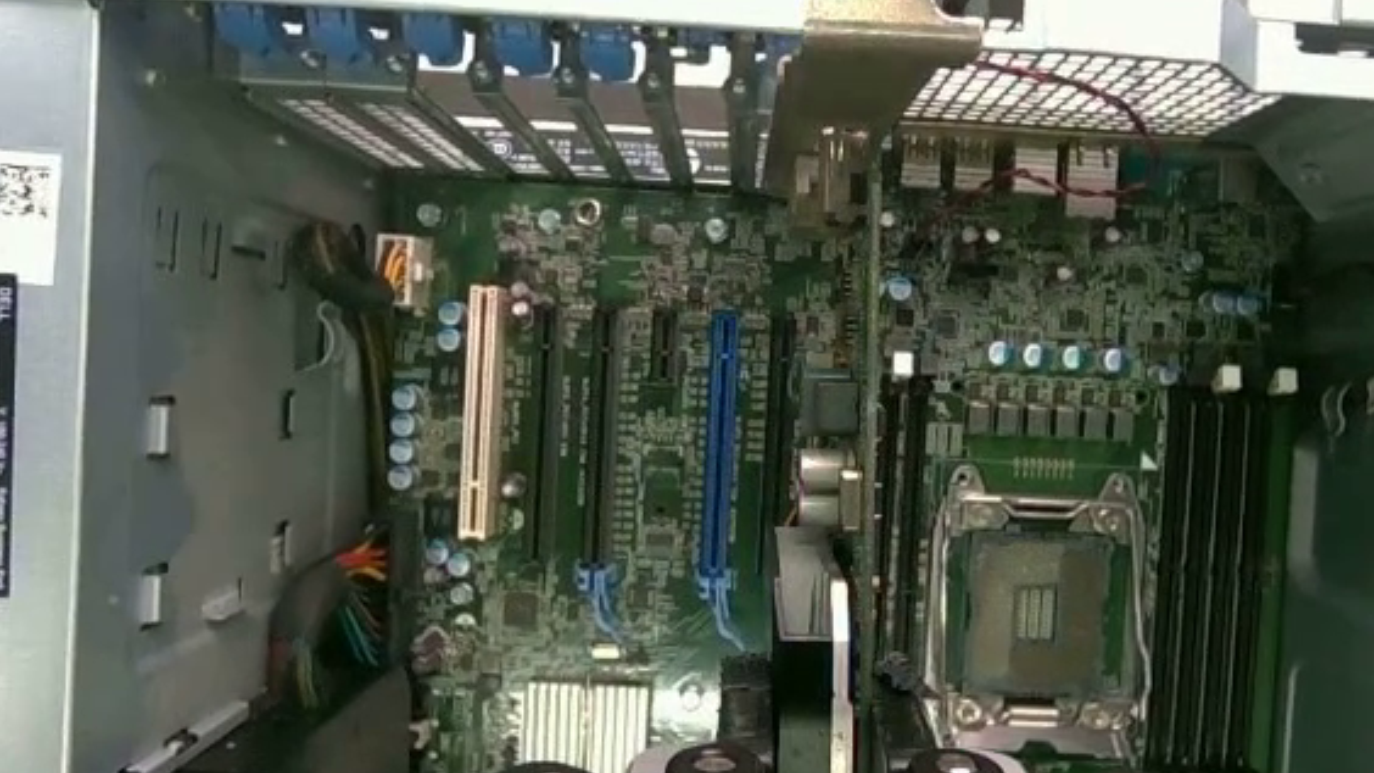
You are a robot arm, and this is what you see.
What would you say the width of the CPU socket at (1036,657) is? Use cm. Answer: about 7.7cm
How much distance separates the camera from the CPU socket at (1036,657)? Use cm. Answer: about 34.0cm
